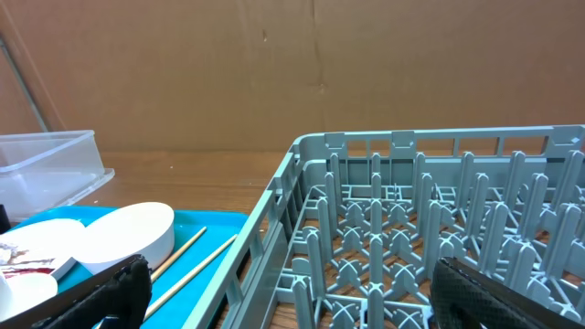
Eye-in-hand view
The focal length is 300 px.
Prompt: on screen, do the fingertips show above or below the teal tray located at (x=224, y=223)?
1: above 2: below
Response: 2

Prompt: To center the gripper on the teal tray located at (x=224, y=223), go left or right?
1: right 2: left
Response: 2

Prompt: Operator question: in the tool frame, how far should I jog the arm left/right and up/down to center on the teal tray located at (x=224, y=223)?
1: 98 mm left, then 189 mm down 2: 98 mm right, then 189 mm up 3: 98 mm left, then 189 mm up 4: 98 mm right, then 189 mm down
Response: 1

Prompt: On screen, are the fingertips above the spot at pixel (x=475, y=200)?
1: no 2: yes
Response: 1

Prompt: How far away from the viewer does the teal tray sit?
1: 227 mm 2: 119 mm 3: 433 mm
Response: 3

